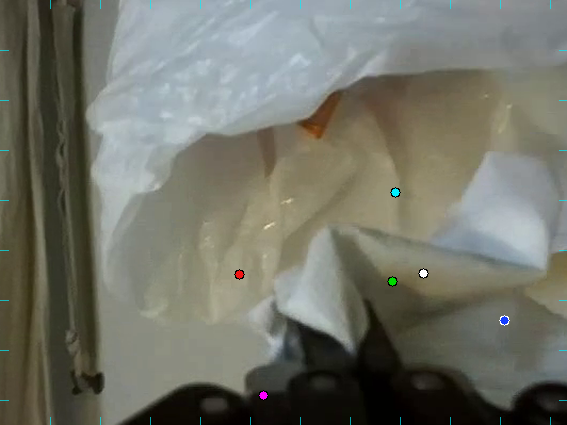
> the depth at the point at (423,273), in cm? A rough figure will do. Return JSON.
{"answer_cm": 17}
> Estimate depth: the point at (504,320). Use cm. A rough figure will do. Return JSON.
{"answer_cm": 17}
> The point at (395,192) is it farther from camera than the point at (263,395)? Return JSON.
{"answer": true}
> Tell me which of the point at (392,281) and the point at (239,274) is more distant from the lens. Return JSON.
{"answer": "point at (239,274)"}
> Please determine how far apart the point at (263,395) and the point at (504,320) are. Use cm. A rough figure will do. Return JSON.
{"answer_cm": 7}
